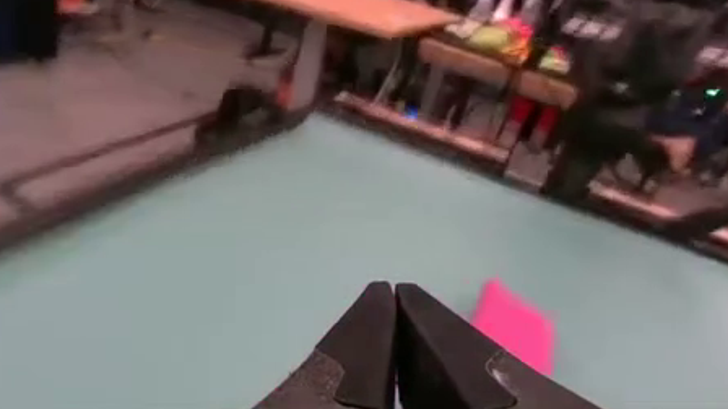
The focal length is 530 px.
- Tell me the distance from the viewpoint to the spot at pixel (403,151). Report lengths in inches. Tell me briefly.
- The spot at pixel (403,151) sits 30.4 inches from the camera.
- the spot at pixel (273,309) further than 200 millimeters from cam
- yep
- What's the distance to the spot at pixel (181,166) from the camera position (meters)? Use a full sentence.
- The spot at pixel (181,166) has a depth from the camera of 0.512 meters.
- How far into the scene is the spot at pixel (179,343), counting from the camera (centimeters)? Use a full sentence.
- The z-distance from the camera to the spot at pixel (179,343) is 31.3 centimeters.
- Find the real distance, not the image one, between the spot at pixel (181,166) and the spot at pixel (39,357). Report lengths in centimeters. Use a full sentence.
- The spot at pixel (181,166) and the spot at pixel (39,357) sit about 26.8 centimeters from each other.
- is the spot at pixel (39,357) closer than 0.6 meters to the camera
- yep
